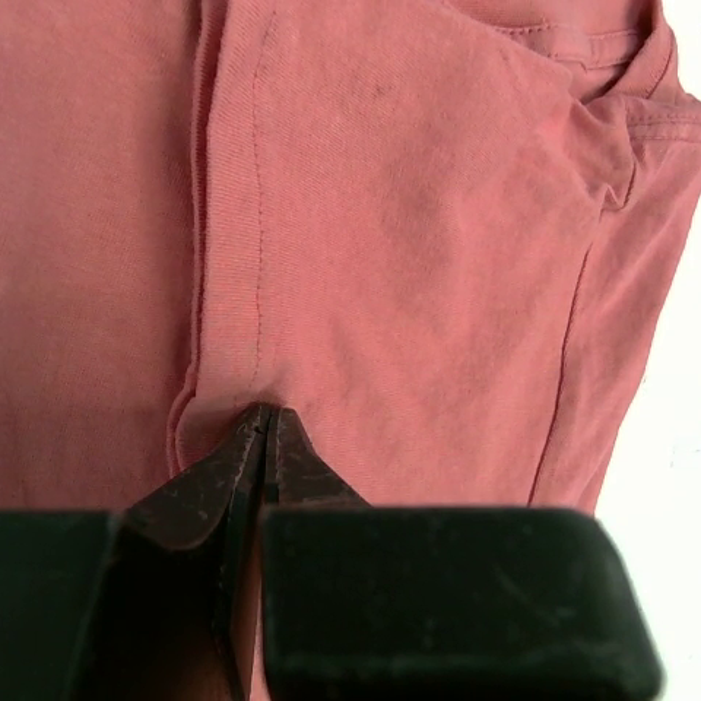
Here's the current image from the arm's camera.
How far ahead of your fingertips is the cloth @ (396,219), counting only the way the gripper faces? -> Approx. 4.9 cm
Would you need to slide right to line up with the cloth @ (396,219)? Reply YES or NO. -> YES
